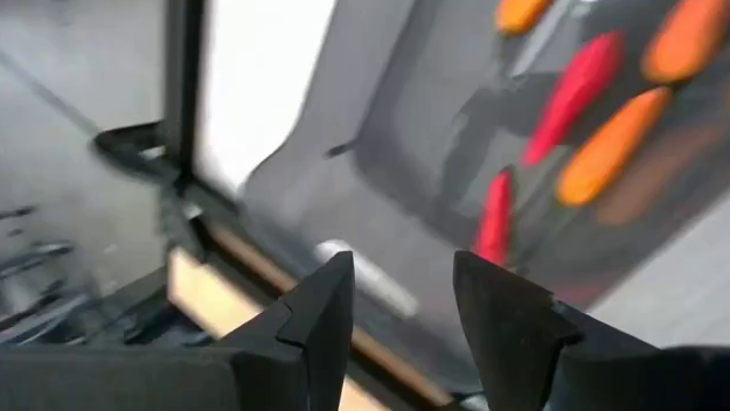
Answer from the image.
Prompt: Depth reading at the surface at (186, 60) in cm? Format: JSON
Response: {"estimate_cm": 27}

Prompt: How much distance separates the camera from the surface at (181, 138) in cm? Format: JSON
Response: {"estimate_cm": 30}

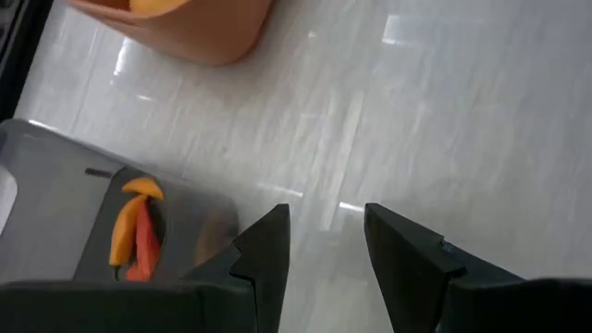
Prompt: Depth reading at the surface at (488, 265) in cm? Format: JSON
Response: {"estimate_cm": 6}

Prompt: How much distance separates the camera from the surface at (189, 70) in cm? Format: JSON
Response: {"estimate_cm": 24}

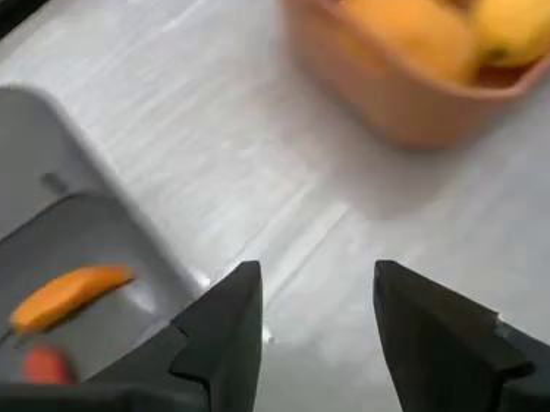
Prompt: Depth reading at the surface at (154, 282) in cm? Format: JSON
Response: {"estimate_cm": 24}

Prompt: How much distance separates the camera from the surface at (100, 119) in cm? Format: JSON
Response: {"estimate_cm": 27}

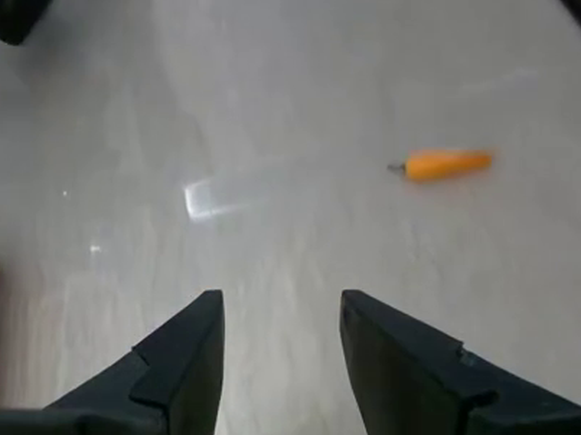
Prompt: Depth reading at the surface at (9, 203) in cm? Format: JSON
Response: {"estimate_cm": 35}

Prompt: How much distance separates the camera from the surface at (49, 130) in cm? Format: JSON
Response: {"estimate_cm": 38}

